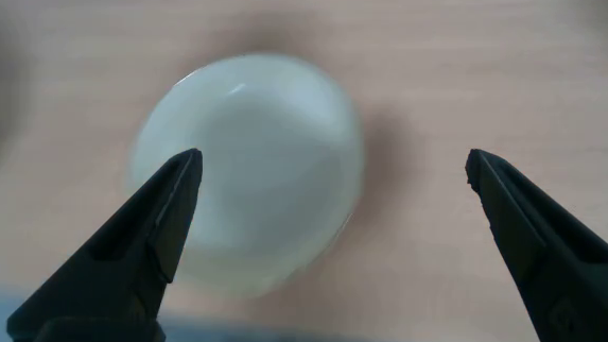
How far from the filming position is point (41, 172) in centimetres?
27.4

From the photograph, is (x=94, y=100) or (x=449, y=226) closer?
(x=449, y=226)

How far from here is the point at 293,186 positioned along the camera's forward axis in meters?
0.218

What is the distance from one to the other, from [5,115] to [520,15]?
16.44 inches

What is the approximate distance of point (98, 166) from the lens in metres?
0.264

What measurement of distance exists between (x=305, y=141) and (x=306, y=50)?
2.94 inches

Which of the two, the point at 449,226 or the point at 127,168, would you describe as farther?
the point at 127,168

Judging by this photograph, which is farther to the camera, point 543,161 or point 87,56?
point 87,56

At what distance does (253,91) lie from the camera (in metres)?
0.231

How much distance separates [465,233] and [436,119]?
7.2 cm

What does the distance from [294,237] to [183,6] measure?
22.2cm

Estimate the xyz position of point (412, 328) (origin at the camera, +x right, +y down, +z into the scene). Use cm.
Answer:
(5.5, 7.9, 17.4)

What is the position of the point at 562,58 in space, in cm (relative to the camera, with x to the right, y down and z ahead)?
(15.8, -6.8, 20.6)

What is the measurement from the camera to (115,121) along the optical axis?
274 millimetres

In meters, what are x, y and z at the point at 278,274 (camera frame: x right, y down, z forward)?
(-0.014, 0.057, 0.193)

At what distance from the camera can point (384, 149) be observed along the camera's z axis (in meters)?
0.216

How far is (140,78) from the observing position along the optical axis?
0.281 metres

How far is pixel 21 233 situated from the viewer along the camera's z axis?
0.256 metres

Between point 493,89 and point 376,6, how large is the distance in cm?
10.3

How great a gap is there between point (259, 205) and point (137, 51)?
0.179 meters

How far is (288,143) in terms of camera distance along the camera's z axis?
227 mm
